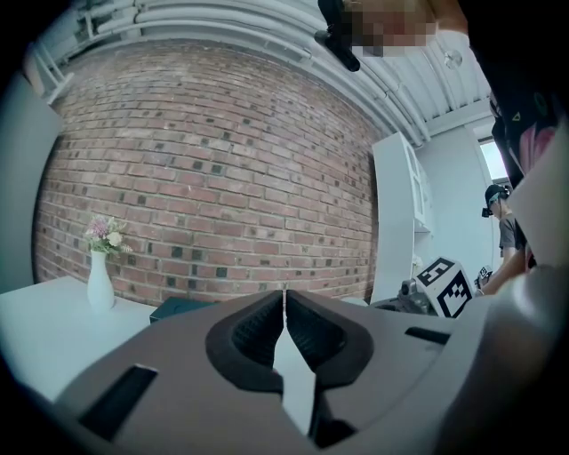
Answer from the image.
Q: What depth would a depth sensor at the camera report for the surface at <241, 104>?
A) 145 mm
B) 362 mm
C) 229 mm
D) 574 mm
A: D)
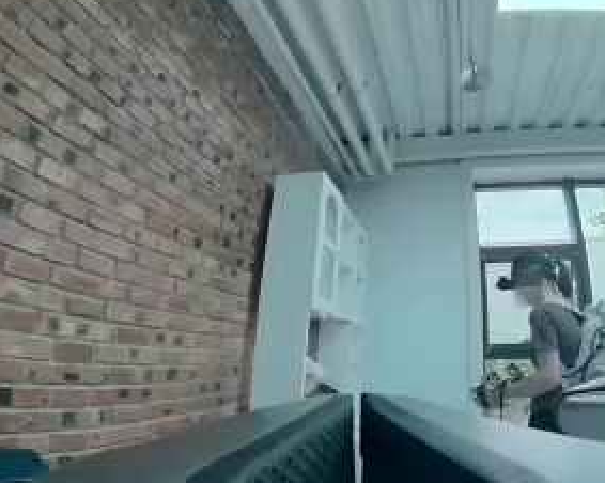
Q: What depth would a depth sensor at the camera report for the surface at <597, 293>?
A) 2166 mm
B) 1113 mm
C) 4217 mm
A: A)
